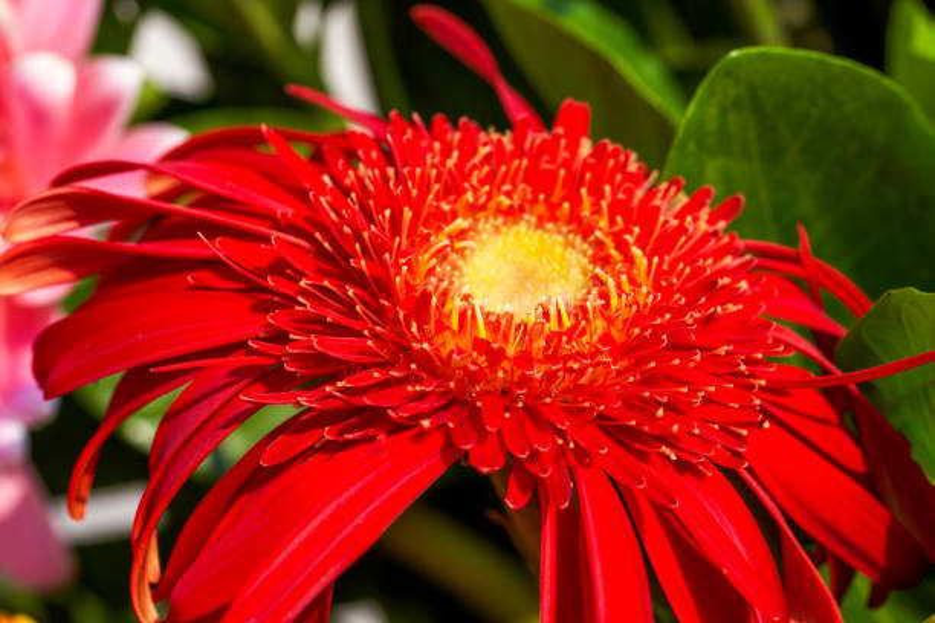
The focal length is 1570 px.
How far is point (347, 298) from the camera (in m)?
0.168
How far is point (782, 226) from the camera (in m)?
0.198
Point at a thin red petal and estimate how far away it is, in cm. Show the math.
Pixel: (841, 516)
Edge pixels: (749, 435), (917, 577)
Span in the image = √((917 - 749)² + (577 - 435)²) = 220 px
Real span ≈ 2.3 cm
Depth = focal length × real span / span in the image = 1570 × 2.3 / 220 = 16.4 cm
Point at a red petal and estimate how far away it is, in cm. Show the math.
Pixel: (139, 335)
Edge pixels: (35, 359), (268, 304)
Span in the image = √((268 - 35)² + (359 - 304)²) = 239 px
Real span ≈ 2.5 cm
Depth = focal length × real span / span in the image = 1570 × 2.5 / 239 = 16.4 cm
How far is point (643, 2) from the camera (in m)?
0.287
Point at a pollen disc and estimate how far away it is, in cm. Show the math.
Pixel: (523, 267)
Edge pixels: (457, 272), (588, 263)
Span in the image = √((588 - 457)² + (272 - 263)²) = 131 px
Real span ≈ 1.6 cm
Depth = focal length × real span / span in the image = 1570 × 1.6 / 131 = 19.2 cm
